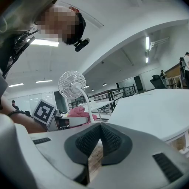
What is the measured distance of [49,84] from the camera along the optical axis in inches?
162.26

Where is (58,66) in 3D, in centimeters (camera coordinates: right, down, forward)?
(-249.2, -187.6, 324.8)

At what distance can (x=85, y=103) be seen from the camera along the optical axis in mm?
977

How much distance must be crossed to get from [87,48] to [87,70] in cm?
99.1

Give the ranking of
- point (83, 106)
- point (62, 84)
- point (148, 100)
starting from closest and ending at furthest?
point (62, 84)
point (148, 100)
point (83, 106)

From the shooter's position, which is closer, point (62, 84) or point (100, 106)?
point (62, 84)

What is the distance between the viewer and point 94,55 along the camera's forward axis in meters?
1.804

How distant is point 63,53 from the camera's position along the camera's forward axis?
2330mm

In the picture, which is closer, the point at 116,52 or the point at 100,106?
the point at 100,106

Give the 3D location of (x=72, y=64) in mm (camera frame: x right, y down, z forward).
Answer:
(-1475, -1886, 3260)

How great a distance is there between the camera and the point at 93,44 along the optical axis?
1761mm

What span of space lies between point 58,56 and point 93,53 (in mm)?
2155

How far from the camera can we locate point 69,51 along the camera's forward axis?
7.673 feet

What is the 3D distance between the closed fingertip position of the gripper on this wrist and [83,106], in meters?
0.887

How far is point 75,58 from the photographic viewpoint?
9.304 ft

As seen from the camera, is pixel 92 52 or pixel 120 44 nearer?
pixel 120 44

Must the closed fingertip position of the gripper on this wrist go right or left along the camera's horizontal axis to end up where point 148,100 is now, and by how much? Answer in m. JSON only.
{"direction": "right", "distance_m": 0.383}

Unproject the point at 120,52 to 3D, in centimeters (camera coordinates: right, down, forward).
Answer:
(166.6, -278.8, 289.1)

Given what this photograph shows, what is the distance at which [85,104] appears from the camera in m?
0.972

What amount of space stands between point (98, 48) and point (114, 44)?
693mm

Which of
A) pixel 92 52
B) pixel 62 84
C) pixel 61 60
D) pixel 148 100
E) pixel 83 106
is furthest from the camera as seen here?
pixel 61 60

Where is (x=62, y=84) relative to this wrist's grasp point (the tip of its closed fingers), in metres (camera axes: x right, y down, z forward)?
(-0.129, -0.089, 0.095)

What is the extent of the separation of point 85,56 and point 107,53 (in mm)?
1192

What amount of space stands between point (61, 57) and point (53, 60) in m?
0.542

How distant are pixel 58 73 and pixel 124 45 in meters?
4.655

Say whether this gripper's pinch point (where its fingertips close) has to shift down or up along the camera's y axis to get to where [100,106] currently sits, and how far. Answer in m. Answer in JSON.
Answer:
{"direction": "down", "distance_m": 0.102}

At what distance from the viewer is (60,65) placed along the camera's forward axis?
3217 millimetres
